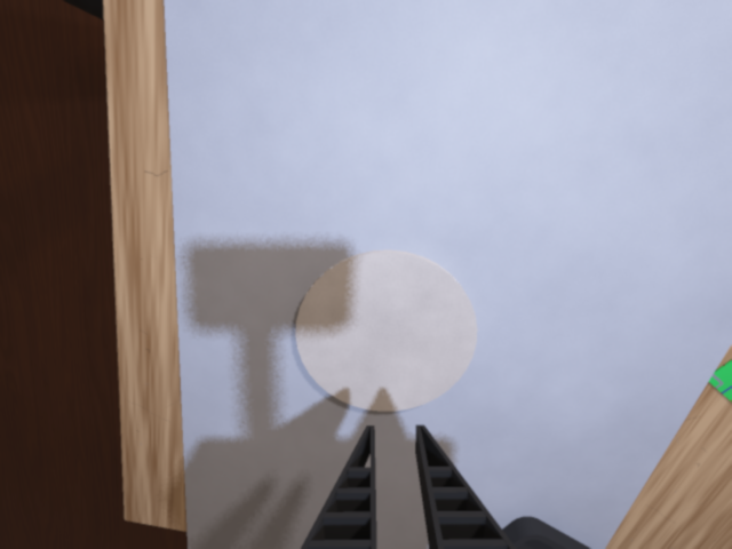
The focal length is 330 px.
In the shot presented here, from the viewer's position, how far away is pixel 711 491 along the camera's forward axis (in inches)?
8.79

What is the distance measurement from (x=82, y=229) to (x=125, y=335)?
1160mm

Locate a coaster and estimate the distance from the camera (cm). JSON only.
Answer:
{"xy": [386, 331], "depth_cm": 18.3}

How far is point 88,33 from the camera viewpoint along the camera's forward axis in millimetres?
874

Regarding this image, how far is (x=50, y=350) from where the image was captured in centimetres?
122.0

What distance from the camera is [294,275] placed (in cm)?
17.8

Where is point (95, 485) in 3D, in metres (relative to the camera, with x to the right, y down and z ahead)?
(-1.184, 0.923, 1.454)

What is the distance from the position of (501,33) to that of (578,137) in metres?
0.057

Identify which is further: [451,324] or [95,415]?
[95,415]

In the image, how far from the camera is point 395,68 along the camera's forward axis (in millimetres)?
144

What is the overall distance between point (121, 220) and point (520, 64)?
206 millimetres

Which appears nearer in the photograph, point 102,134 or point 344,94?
point 344,94

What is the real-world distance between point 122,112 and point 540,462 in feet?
1.012

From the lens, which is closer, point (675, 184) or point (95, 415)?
point (675, 184)

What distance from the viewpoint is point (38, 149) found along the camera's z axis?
3.210ft

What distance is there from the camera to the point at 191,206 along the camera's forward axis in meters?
0.168

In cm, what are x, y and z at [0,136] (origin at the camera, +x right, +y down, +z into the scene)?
(-106.7, -40.2, 97.0)

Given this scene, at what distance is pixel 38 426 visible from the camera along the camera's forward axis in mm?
1348
